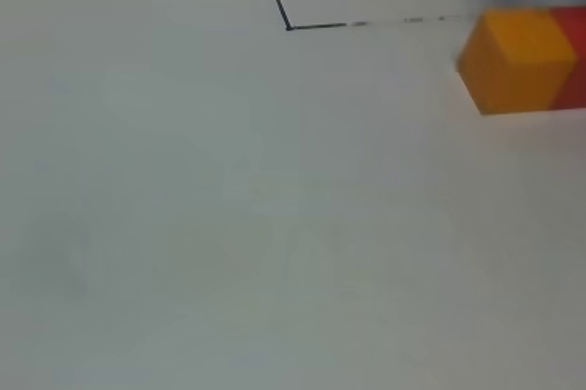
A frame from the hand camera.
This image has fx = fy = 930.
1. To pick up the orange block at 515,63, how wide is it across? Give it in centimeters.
6.2
